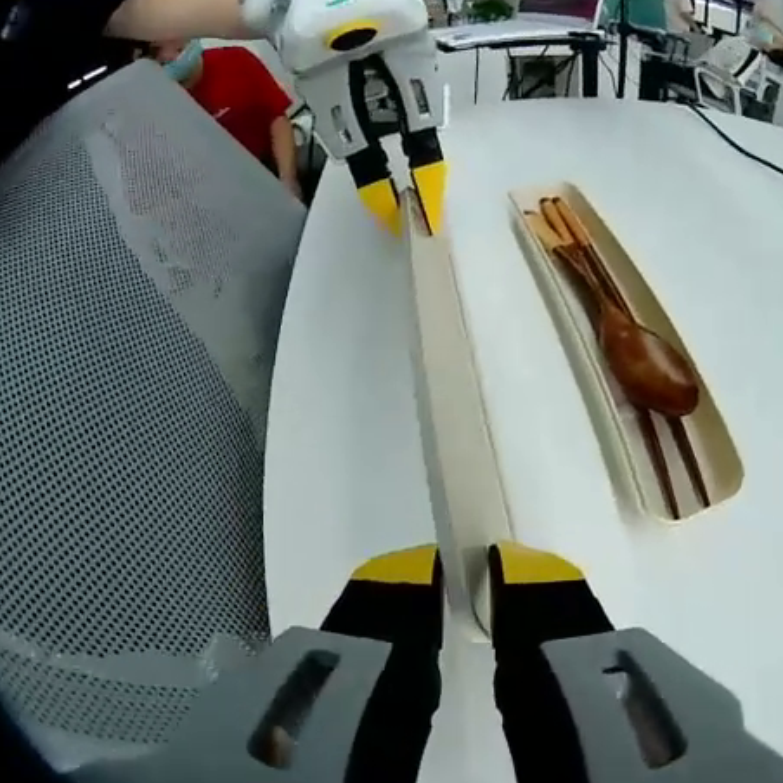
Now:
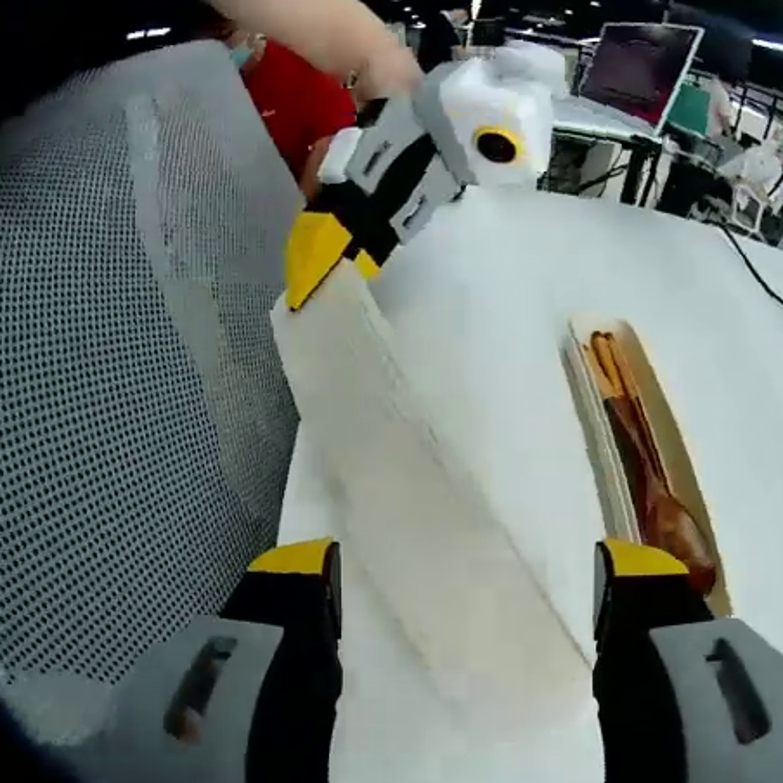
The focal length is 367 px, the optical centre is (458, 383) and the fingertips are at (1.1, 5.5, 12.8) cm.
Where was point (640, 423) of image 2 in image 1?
[594, 264]
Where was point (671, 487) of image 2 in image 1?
[636, 318]
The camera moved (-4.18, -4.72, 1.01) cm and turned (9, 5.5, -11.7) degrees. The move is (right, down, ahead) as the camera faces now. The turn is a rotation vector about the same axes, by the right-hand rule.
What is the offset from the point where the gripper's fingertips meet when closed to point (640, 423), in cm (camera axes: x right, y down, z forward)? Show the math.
In image 1: (594, 264)
Lens distortion: large, but it mostly cancels out here
Without the rotation = (594, 264) rotated by (-9, -5.5, 11.7) degrees = (566, 352)
Parallax in x = 566 - 640 = -74 px
Pixels from centre = 566 - 458 = 108 px
Depth = (focal length · move right - pixels from centre · move ahead) / parallax = (367 · (-4.18) - 108 · 1.01) / (-74) = (-1534.06 - 109.08) / (-74) = -1643.14 / (-74) = 22.2 cm
Right of the camera ≈ 12.0 cm
Down from the camera ≈ 2.6 cm
Offset = (right, down, depth) - fingertips = (12.0, 2.6, 22.2) - (1.1, 5.5, 12.8) = (10.9, -2.9, 9.4) cm
If I closed now, would that point be between the fingertips? no
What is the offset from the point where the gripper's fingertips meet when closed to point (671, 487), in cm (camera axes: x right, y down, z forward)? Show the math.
In image 1: (636, 318)
Lens distortion: too large to triangulate
Depth ≈ 18.4 cm
Right of the camera ≈ 12.5 cm
Down from the camera ≈ 6.1 cm
Offset = (right, down, depth) - fingertips = (12.5, 6.1, 18.4) - (1.1, 5.5, 12.8) = (11.4, 0.6, 5.6) cm
If I closed now, would that point be between the fingertips? no
